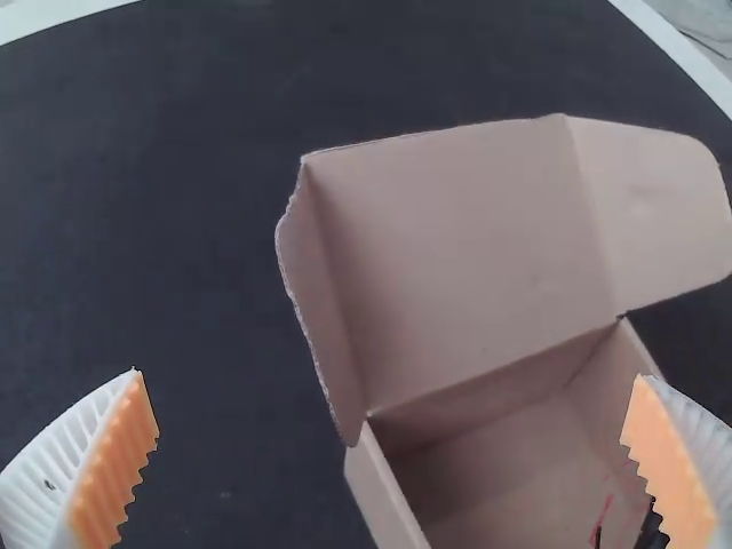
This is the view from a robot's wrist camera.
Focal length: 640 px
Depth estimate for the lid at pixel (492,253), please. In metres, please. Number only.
0.322
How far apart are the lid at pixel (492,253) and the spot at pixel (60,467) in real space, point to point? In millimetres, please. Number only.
260
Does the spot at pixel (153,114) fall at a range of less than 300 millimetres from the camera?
no
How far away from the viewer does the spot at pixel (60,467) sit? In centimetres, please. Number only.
9.1
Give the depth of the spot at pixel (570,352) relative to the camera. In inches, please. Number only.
14.1
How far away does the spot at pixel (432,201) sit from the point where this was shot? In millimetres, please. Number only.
311
